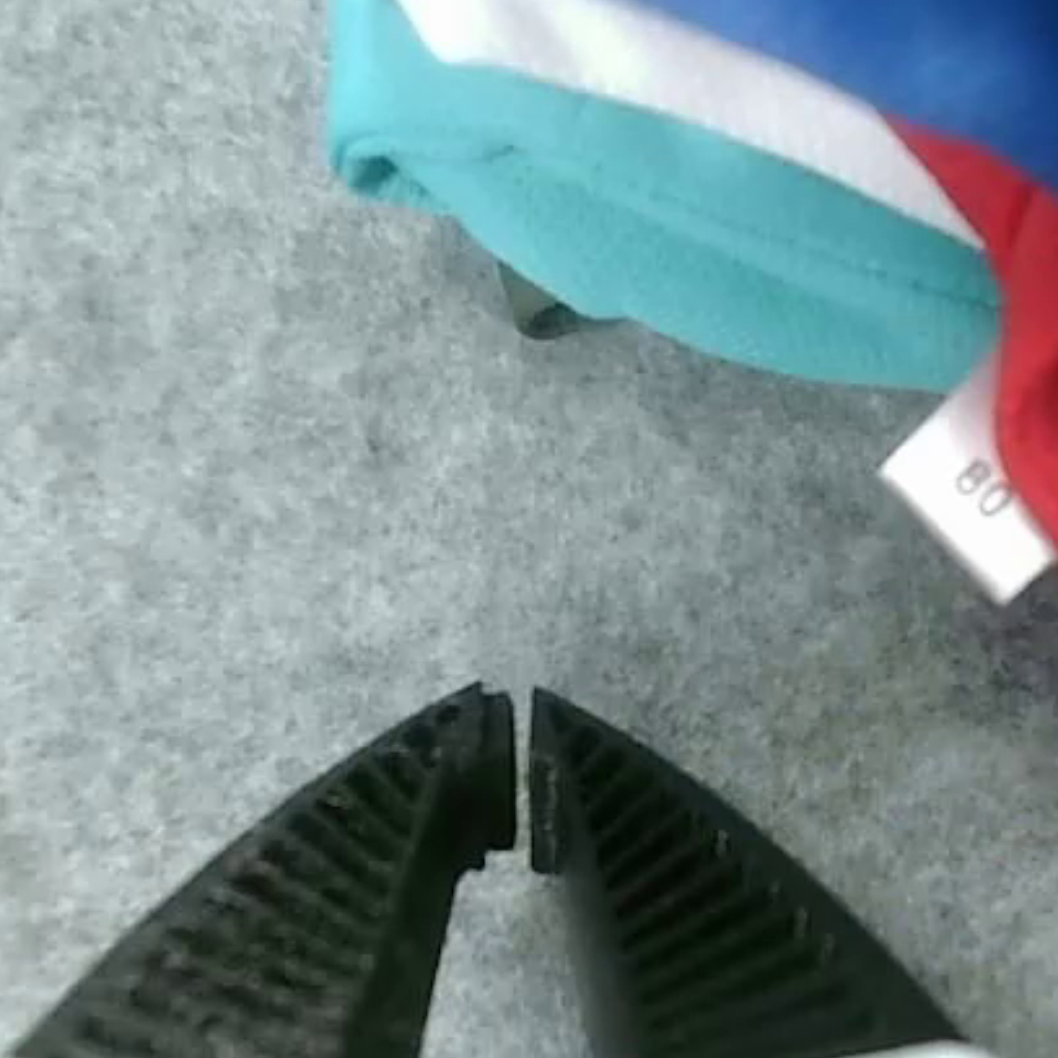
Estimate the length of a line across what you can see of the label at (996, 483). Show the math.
Actual size: about 1.1 cm
Edges: (933, 414), (1043, 535)
Size in pixels = sqrt((1043 - 933)^2 + (535 - 414)^2) = 164 px
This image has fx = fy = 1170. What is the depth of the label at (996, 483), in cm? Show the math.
Depth = focal length * actual size / size in pixels = 1170 * 1.1 / 164 = 7.8 cm
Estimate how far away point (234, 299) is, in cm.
13.9
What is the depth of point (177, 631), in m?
0.135
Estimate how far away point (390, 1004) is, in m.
0.091
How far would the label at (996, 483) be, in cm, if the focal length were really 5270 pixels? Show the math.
Depth = focal length * actual size / size in pixels = 5270 * 1.1 / 164 = 35.3 cm
